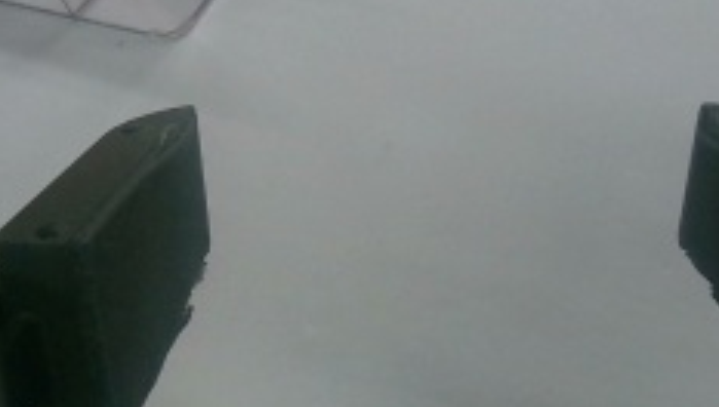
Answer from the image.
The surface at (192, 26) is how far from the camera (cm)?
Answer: Close to 23.1 cm.
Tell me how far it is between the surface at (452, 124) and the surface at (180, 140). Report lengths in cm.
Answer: It comes to 12.0 cm.
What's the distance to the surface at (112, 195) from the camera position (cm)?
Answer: 7.6 cm or so.
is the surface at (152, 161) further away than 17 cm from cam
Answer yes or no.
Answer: no
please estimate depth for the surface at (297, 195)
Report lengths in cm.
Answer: The depth is 19.2 cm.
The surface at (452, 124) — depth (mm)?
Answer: Roughly 198 mm.
